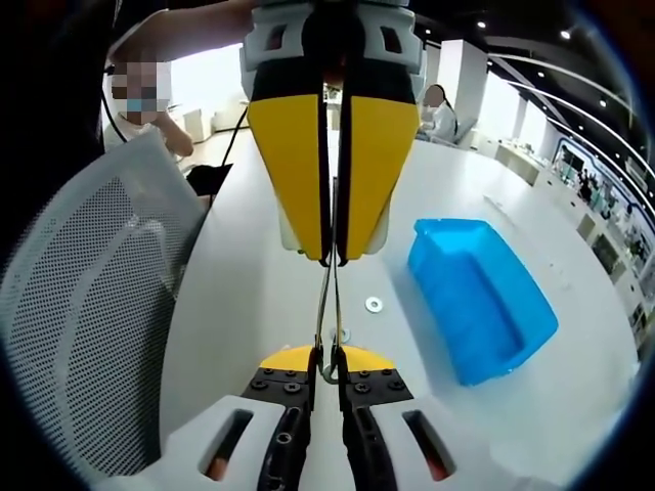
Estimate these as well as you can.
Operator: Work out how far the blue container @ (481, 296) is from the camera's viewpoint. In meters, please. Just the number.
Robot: 0.201
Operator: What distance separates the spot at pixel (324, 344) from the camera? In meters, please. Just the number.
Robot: 0.162
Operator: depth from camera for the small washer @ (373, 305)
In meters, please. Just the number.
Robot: 0.192
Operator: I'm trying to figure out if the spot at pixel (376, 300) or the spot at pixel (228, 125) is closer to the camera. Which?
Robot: spot at pixel (376, 300)
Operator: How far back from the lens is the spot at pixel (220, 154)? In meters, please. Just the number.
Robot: 2.519
